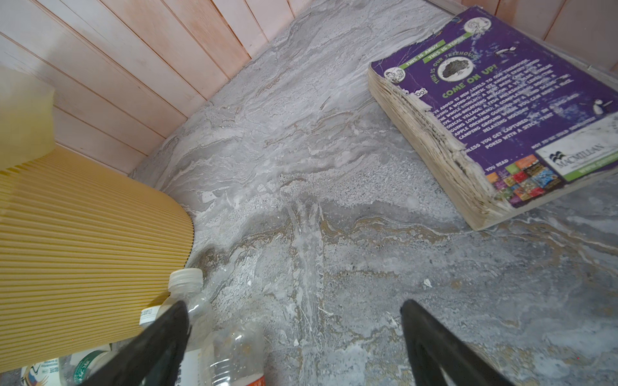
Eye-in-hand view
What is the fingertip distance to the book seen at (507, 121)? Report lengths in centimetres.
about 23 centimetres
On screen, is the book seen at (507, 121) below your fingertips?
no
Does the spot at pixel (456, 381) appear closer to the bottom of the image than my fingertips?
yes
